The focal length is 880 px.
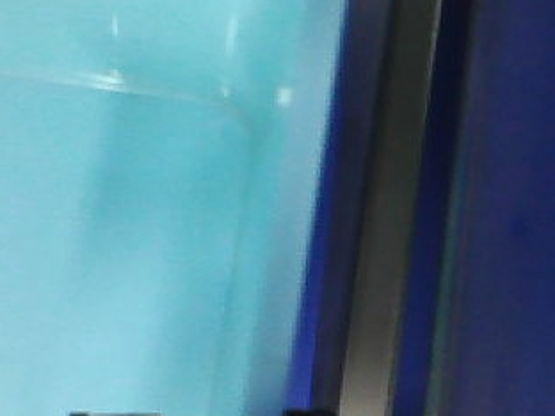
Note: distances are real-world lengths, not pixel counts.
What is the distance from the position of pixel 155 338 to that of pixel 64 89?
6.5 centimetres

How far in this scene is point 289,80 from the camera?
0.315 ft

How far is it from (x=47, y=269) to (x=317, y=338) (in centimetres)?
6.9

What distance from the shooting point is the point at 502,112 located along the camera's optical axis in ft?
0.687

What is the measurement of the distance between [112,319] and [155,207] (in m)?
0.029

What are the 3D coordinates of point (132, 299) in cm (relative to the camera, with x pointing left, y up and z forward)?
(3.4, -2.2, 20.7)

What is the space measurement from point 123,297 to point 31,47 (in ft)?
0.206

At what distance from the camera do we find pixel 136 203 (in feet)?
0.691

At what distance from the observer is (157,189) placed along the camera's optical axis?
212 millimetres

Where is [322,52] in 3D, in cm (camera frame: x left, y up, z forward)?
(-0.5, 1.7, 9.5)

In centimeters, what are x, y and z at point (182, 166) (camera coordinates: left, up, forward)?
(2.3, 1.0, 21.5)

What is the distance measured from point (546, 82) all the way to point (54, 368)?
0.131m

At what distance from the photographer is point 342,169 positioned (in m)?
0.232

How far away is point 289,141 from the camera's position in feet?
0.305

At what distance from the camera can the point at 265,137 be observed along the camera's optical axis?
20.9 cm

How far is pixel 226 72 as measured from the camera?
0.682 ft

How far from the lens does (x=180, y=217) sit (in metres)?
0.212

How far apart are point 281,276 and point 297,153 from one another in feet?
0.043
